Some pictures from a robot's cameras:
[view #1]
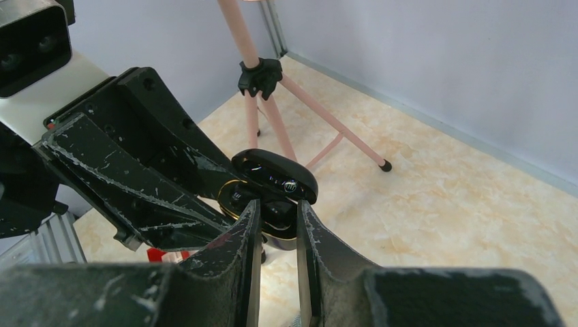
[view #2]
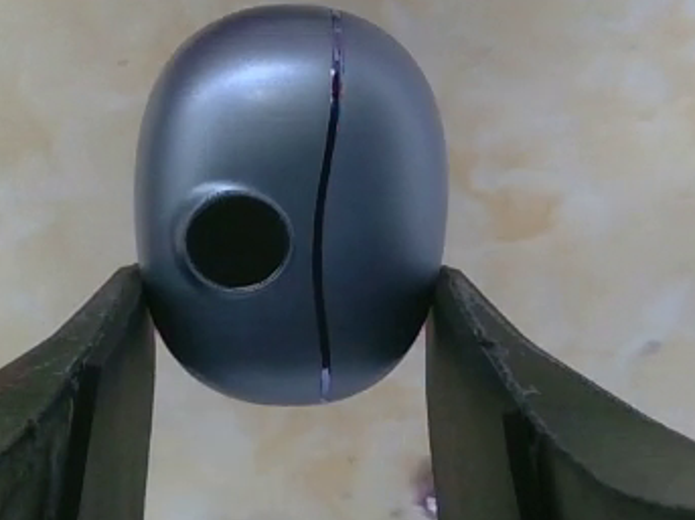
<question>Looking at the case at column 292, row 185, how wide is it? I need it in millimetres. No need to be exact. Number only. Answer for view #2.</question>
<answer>46</answer>
